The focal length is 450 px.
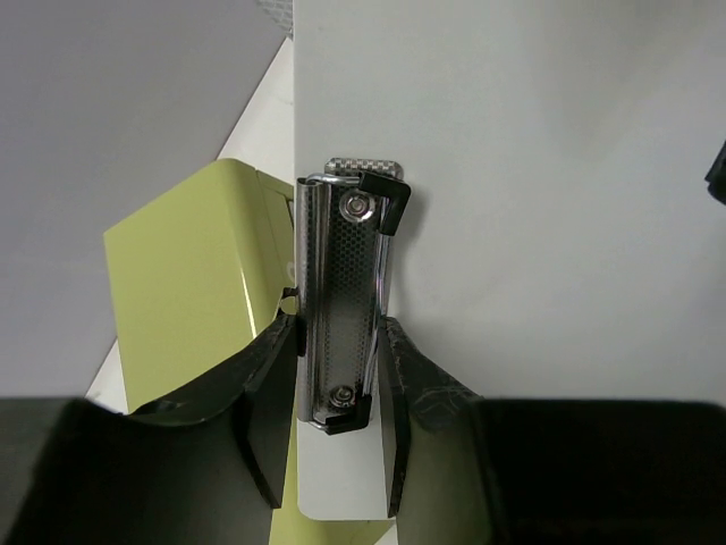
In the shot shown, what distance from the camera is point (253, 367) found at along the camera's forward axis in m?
0.097

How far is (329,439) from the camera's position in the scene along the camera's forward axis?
0.561 ft

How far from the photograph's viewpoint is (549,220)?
13.3 cm

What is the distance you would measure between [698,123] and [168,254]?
306 mm

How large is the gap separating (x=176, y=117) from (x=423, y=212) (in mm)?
484

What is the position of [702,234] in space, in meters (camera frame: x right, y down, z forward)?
(0.106, -0.013, 0.134)

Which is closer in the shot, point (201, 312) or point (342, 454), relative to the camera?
point (342, 454)

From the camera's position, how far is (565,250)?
137mm

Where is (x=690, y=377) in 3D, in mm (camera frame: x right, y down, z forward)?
(121, 36, 158)

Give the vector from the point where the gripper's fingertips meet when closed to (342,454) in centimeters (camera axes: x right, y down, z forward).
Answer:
(0.0, 5.3, 2.6)

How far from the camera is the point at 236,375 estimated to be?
9.2cm

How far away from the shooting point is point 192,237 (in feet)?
1.027

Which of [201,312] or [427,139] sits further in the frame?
[201,312]

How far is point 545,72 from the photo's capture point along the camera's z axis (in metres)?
0.115

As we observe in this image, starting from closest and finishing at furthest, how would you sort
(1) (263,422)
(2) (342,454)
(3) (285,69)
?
(1) (263,422)
(2) (342,454)
(3) (285,69)

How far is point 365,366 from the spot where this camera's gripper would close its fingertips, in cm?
1.7

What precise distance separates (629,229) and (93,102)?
498mm

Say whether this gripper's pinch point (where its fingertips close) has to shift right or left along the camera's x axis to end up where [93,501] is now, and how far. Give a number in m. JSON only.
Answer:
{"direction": "left", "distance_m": 0.016}

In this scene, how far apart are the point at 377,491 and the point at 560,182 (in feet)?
0.463

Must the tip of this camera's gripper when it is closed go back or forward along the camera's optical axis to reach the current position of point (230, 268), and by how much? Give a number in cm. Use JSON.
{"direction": "forward", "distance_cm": 14.5}

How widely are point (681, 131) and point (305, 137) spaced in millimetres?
104

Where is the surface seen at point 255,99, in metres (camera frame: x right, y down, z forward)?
(-0.128, -0.230, 0.576)

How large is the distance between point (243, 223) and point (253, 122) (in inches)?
12.69

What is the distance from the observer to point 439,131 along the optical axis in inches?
4.83

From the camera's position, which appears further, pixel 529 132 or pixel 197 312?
pixel 197 312

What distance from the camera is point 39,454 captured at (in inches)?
1.24

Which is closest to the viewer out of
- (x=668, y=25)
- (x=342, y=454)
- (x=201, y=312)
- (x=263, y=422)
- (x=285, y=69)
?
(x=263, y=422)
